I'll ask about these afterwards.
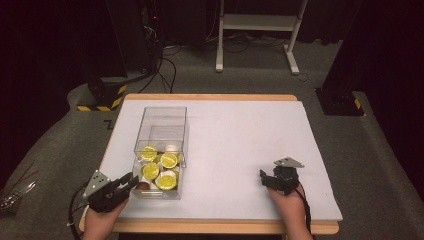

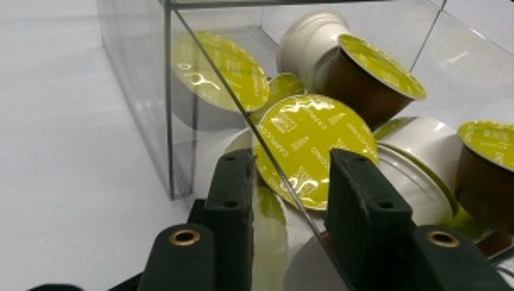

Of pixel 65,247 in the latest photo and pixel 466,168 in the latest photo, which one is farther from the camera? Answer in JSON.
{"answer": "pixel 65,247 in the latest photo"}

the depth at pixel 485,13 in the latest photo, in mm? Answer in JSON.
{"answer_mm": 549}

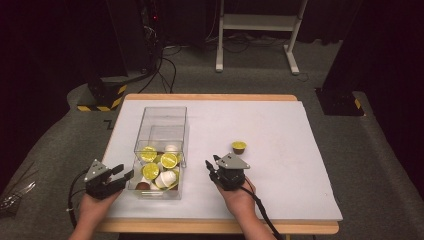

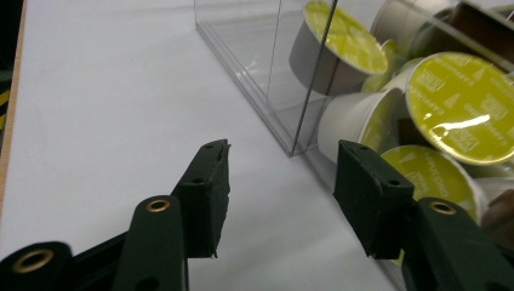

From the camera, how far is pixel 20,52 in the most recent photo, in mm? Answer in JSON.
{"answer_mm": 219}

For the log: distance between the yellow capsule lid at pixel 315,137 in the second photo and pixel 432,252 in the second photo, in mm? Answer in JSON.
{"answer_mm": 95}

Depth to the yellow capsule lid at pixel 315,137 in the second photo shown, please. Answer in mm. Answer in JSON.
{"answer_mm": 156}

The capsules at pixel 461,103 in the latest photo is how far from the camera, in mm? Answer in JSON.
{"answer_mm": 111}

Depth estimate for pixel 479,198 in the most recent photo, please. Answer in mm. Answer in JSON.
{"answer_mm": 96}

